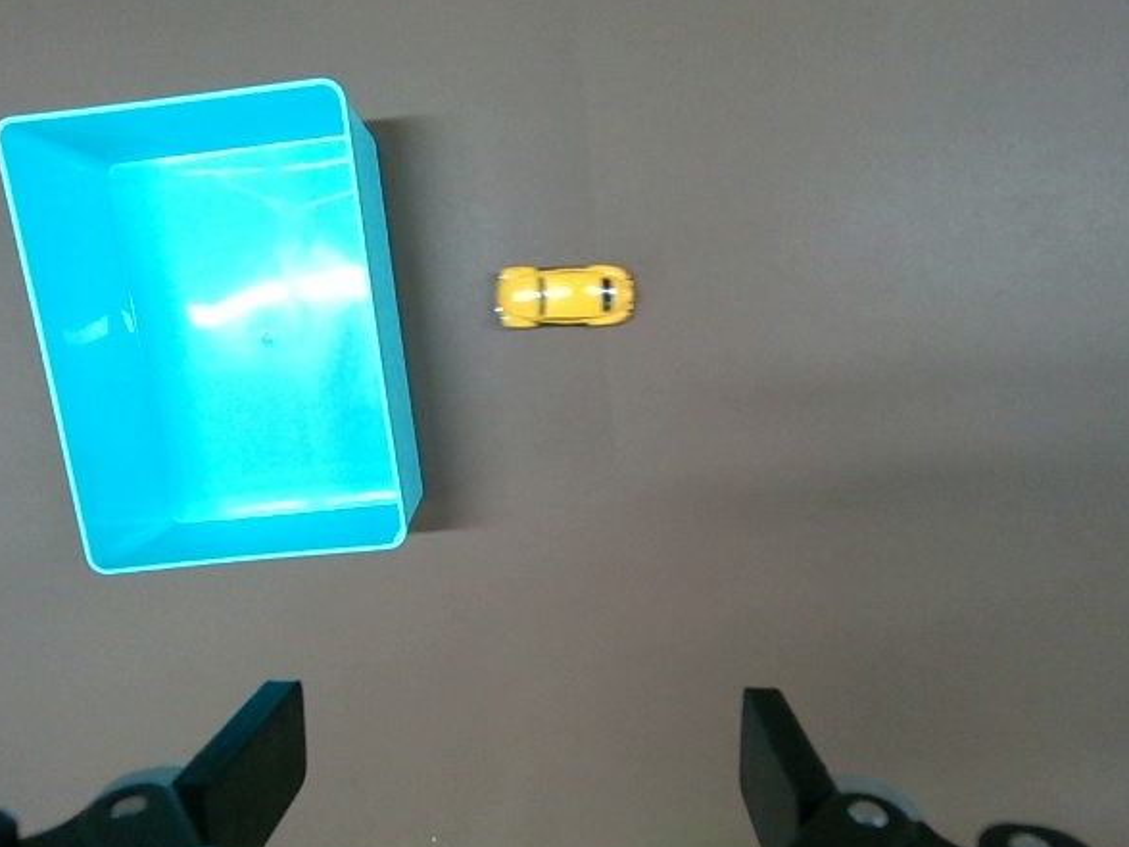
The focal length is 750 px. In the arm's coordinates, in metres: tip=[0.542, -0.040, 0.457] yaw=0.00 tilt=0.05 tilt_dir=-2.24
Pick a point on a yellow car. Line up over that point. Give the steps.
Yellow car: pixel (536, 296)
Spot straight below the gripper: (576, 452)
Gap right in the picture ≈ -0.027 m
Gap up in the picture ≈ 0.126 m
Picture right, in the arm's axes = (cos(yaw), sin(yaw)) = (cos(0.00), sin(0.00)) = (1.000, 0.000)
Picture up, in the arm's axes = (-sin(yaw), cos(yaw)) = (0.000, 1.000)
Move = gap right * picture right + gap up * picture up = -0.027 * (1.000, 0.000) + 0.126 * (0.000, 1.000) = (-0.027, 0.126) m
Target = tip + move = (0.542, -0.040) + (-0.027, 0.126) = (0.515, 0.086) m
Length of the move = sqrt((-0.027)^2 + 0.126^2) = 0.129 m
Lined up to begin with (within 0.02 m)? 0.129 >= 0.02, so no
